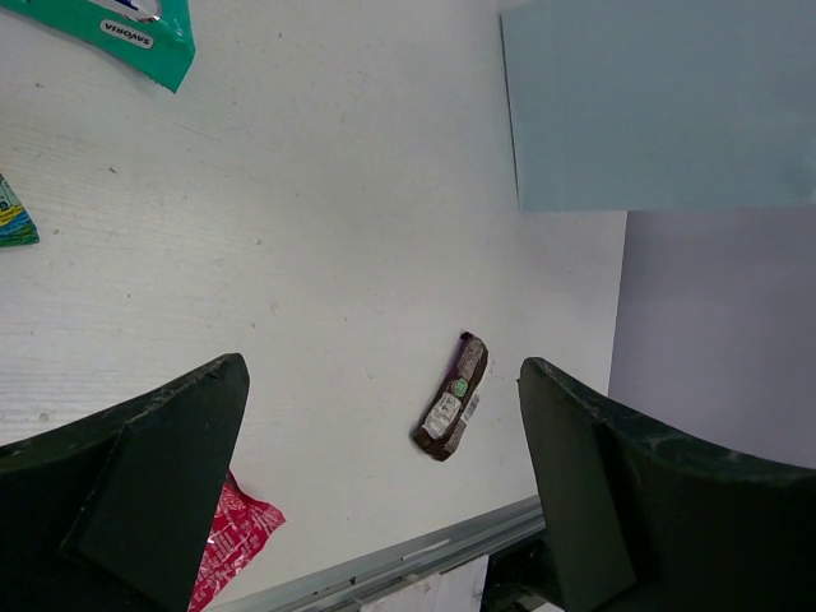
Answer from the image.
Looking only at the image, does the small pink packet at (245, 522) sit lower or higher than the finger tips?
lower
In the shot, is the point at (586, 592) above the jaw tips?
no
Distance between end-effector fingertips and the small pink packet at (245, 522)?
216 millimeters
